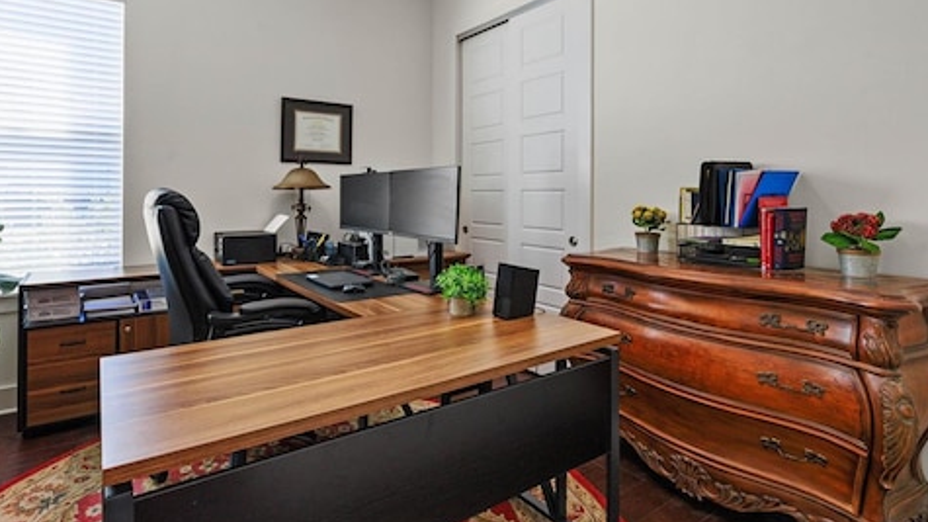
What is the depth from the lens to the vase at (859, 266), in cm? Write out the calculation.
Opposite edges: (839, 263), (879, 263)
Real size across the view ≈ 14.1 cm
Apparent size = 879 − 839 = 40 px
Focal length ≈ 500 px
Depth = focal length × real size ÷ apparent size = 500 × 14.1 ÷ 40 = 176.2 cm
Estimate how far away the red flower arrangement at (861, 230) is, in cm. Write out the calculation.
Opposite edges: (824, 232), (901, 232)
Real size across the view ≈ 26.7 cm
Apparent size = 901 − 824 = 77 px
Depth = focal length × real size ÷ apparent size = 500 × 26.7 ÷ 77 = 173.4 cm
